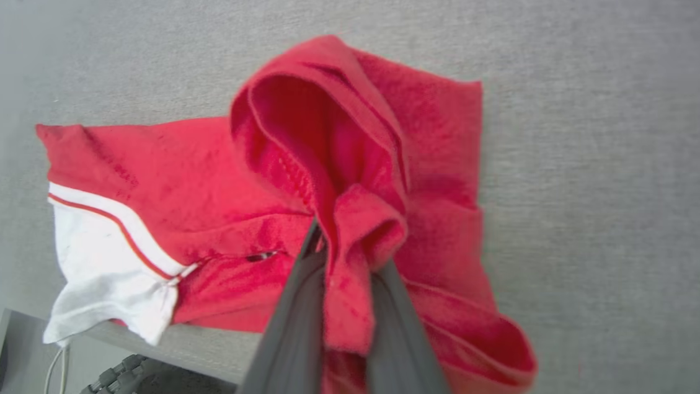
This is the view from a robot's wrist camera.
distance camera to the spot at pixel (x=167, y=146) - 21 cm.
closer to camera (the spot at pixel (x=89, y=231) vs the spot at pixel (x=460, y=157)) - The spot at pixel (x=460, y=157).
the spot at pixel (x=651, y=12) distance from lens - 15 cm.
